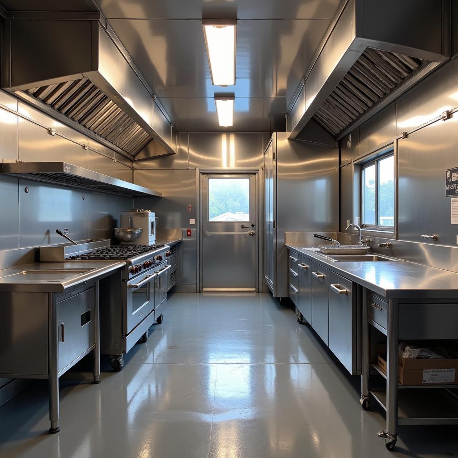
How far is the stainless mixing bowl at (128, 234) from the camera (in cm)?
430.1
